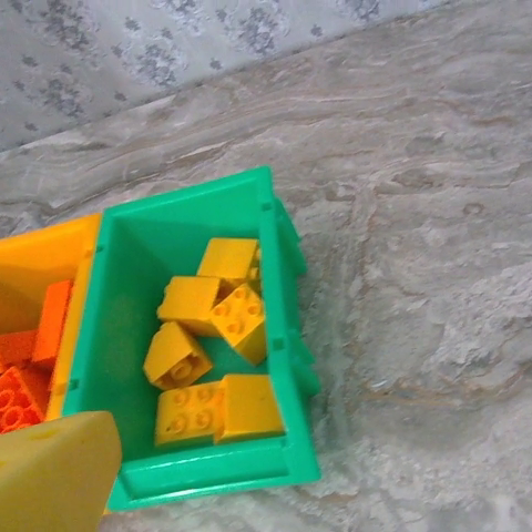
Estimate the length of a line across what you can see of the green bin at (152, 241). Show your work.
True size: about 18.2 cm
Opposite edges: (162, 194), (208, 493)
Size in pixels = sqrt((208 - 162)^2 + (493 - 194)^2) = 303 px
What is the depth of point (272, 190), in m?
0.266
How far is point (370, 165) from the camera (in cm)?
36.2
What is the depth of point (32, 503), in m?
0.069
